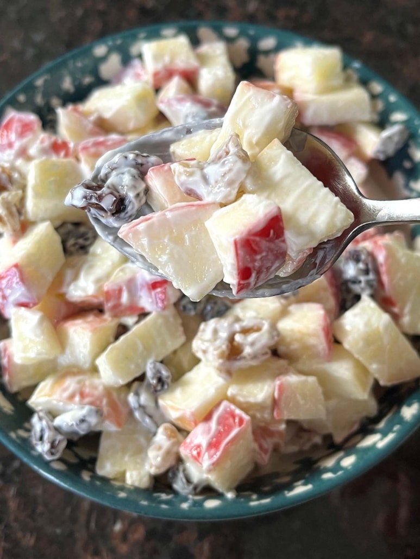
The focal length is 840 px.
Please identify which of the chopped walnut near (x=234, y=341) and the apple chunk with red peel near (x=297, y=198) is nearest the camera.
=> the apple chunk with red peel
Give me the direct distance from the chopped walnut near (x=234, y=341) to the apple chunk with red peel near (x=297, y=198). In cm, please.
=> 4.7 centimeters
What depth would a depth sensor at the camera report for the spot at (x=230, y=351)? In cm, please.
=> 21.0 centimeters
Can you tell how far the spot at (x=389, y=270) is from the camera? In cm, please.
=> 22.0 centimeters
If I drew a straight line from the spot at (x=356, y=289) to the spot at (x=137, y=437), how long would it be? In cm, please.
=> 7.0 centimeters
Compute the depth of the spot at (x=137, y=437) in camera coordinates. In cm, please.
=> 21.9 centimeters
